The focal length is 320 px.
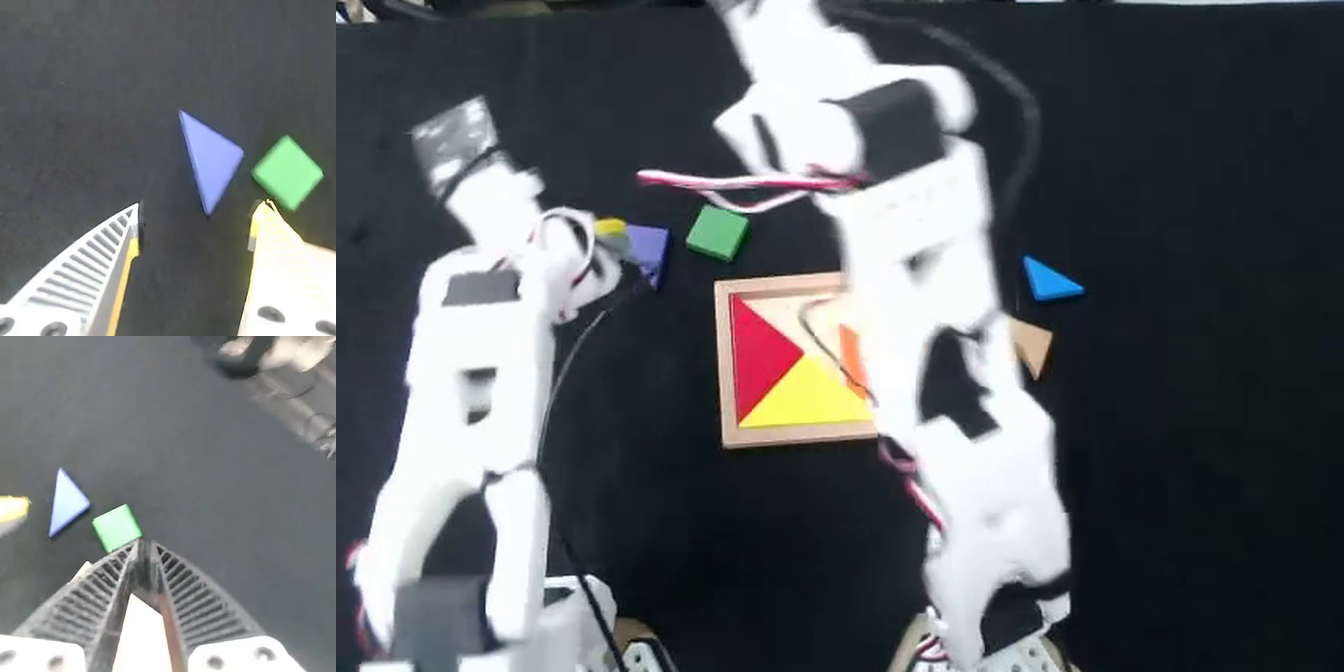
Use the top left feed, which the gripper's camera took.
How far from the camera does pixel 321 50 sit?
0.771 ft

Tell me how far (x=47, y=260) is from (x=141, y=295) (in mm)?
57

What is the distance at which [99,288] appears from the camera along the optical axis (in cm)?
8.5

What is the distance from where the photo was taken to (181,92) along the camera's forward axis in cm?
20.6

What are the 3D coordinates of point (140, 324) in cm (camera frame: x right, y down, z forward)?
(-1.6, 9.0, 18.4)

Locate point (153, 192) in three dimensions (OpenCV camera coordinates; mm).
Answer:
(-9, 15, 194)

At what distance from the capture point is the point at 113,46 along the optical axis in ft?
0.657

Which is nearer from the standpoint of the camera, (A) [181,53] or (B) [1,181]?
(B) [1,181]

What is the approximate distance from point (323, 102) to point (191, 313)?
0.169 meters

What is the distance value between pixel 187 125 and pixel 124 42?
66mm

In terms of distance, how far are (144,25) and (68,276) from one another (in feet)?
0.563

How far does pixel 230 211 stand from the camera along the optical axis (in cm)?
20.4

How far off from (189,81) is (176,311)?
0.142 m

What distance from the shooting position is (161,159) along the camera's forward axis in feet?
0.648

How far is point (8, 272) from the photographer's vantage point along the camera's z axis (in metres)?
0.171

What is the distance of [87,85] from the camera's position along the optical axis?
0.193 metres

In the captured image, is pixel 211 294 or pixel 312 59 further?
pixel 312 59

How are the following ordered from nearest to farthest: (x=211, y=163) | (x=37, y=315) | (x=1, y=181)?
(x=37, y=315), (x=1, y=181), (x=211, y=163)

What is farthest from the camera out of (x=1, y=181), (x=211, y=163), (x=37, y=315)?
(x=211, y=163)

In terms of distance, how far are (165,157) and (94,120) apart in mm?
49

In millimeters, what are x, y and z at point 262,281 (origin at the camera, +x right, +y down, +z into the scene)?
(25, 30, 86)

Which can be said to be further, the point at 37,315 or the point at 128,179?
the point at 128,179

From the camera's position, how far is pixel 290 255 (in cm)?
9.9
